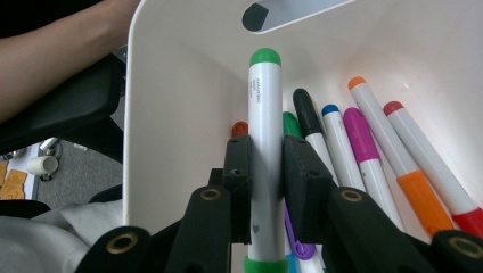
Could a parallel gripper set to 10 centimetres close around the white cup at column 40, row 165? Yes.
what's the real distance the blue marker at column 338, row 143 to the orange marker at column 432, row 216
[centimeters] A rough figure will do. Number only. 8
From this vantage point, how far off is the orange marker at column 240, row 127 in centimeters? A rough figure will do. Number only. 22
